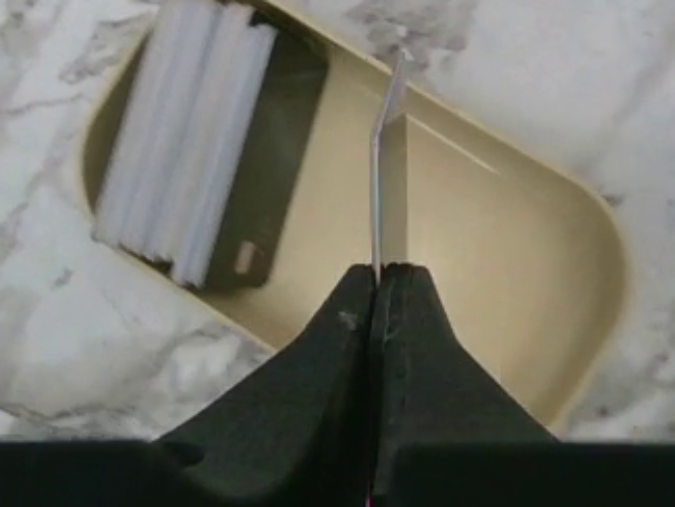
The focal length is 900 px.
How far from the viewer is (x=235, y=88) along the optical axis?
287 mm

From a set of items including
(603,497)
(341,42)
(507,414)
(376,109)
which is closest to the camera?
(603,497)

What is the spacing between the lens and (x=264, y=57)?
28.6cm

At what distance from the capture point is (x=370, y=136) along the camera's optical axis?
1.093ft

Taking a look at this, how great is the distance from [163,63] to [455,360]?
0.22m

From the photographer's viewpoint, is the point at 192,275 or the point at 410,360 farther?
the point at 192,275

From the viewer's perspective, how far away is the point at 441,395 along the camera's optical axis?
90 millimetres

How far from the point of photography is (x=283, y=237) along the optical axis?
13.43 inches

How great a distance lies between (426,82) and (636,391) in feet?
0.45

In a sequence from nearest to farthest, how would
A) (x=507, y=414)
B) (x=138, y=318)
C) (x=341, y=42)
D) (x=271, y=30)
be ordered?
(x=507, y=414) → (x=271, y=30) → (x=341, y=42) → (x=138, y=318)

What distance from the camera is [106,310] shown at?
1.181ft

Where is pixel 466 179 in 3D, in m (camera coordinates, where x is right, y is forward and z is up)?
(0.048, 0.326, 0.027)

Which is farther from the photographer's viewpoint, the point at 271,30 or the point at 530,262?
the point at 530,262

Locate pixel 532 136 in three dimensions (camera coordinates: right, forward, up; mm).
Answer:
(73, 326, 43)

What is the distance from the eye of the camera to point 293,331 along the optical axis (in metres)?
0.34

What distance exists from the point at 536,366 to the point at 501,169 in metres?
0.07

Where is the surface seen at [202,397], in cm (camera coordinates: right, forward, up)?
(-5.0, 35.3, -5.4)

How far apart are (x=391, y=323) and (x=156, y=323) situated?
0.833 feet

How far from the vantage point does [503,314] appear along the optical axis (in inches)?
12.77

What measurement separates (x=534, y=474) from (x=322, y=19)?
1.064 feet

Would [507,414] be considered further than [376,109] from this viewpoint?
No

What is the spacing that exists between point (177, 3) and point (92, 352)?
0.14m

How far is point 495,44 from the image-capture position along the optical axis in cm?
32.9
